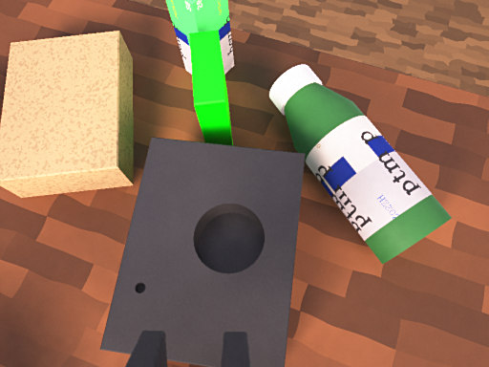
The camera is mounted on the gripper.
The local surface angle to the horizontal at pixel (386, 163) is 13°.
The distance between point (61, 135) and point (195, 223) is 10.5 centimeters.
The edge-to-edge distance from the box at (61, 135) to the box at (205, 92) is 4.9 centimeters.
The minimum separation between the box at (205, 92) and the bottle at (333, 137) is 2.6 centimeters.
